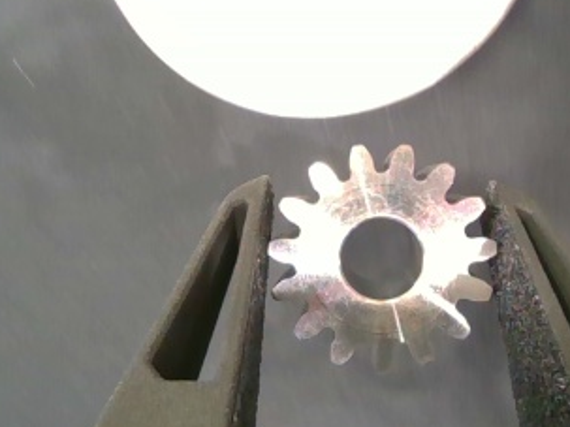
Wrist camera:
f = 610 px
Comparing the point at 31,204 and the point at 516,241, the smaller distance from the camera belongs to the point at 516,241.
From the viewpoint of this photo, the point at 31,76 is 20 cm away.
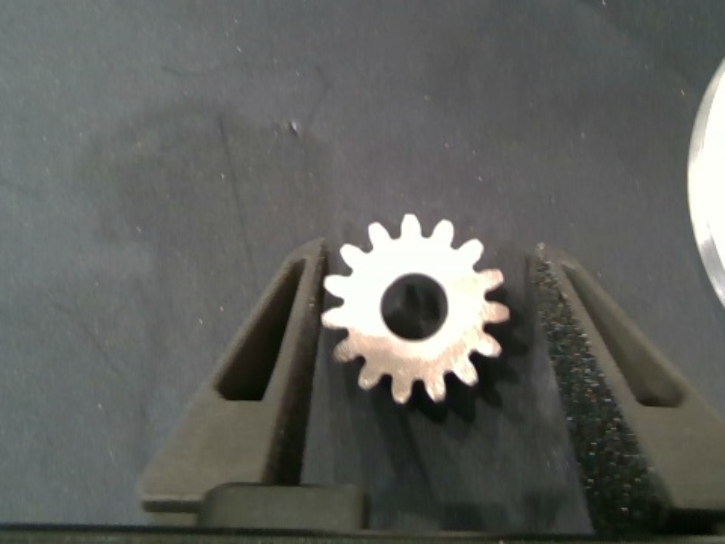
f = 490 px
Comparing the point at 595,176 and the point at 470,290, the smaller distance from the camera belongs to the point at 470,290.
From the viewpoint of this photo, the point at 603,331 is 9 cm away.
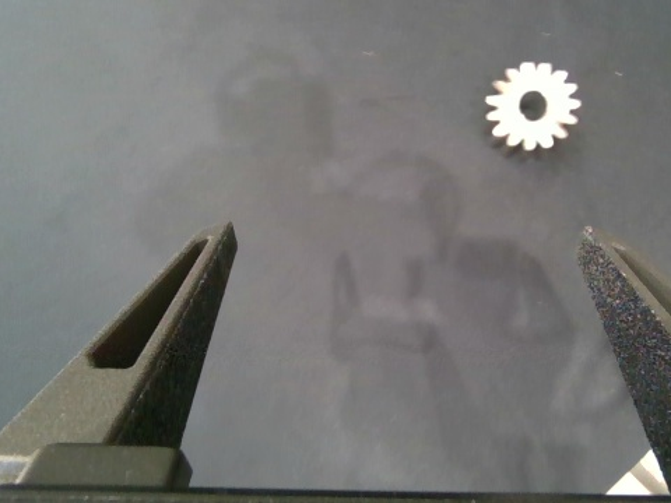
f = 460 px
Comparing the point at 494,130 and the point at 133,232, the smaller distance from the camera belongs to the point at 494,130.
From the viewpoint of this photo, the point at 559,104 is 21 cm away.
